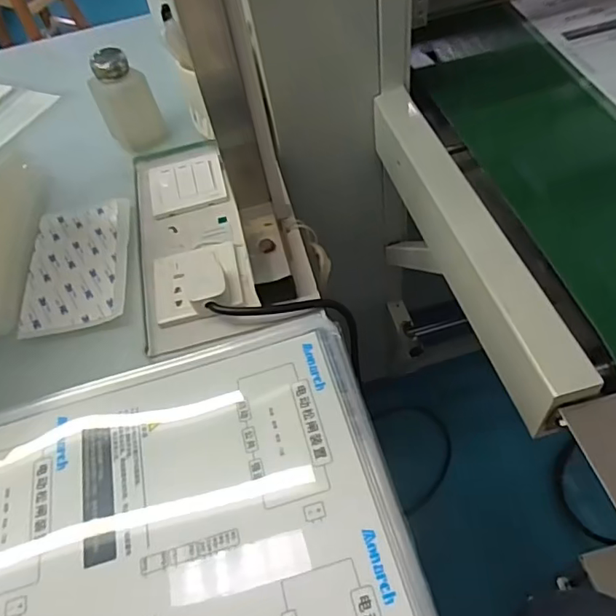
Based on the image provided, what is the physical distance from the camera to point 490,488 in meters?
1.044

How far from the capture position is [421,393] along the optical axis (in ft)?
3.960

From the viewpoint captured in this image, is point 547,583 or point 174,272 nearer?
point 174,272

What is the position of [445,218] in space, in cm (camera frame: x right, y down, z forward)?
(13.0, -8.5, 50.1)

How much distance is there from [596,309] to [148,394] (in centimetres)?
43.6

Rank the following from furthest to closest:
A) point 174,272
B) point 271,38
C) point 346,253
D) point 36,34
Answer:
point 36,34, point 346,253, point 271,38, point 174,272

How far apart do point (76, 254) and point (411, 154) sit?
0.372m

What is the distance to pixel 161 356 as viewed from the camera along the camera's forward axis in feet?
1.610

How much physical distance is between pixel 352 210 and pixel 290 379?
0.602 m

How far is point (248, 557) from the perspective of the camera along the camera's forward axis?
12.16 inches

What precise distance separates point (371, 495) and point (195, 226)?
0.377m

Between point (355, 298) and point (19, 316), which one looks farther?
point (355, 298)

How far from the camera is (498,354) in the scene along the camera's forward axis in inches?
18.15

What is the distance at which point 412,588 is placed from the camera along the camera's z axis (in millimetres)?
292

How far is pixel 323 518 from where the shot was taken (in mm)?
317

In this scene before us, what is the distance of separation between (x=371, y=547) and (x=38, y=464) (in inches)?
8.99

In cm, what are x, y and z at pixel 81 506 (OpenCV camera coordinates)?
(-14.4, 12.6, 34.0)

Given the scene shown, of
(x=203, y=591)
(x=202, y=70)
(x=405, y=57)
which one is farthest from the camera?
(x=405, y=57)

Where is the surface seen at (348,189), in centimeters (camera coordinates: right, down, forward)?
(6.9, -20.3, 91.4)

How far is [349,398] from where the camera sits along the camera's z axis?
14.24 inches

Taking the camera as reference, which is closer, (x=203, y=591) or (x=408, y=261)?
(x=203, y=591)

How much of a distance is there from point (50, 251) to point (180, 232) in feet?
0.458

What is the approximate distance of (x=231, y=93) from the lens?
0.466 meters
